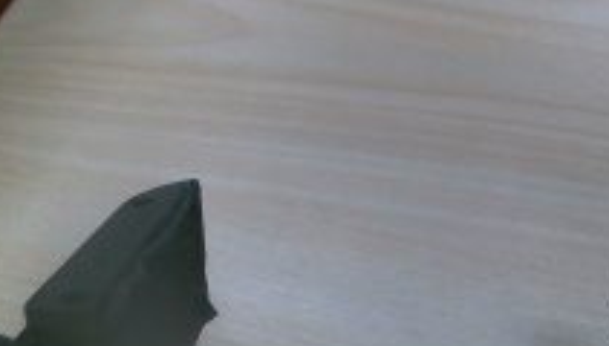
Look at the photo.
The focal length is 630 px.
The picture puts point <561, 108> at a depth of 0.150 m.
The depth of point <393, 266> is 0.136 m.
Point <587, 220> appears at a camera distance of 0.134 m.
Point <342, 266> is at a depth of 0.138 m.
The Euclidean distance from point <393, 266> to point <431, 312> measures 0.013 m.
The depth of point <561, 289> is 0.127 m.
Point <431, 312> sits 0.130 m from the camera.
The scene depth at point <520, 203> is 0.139 m.
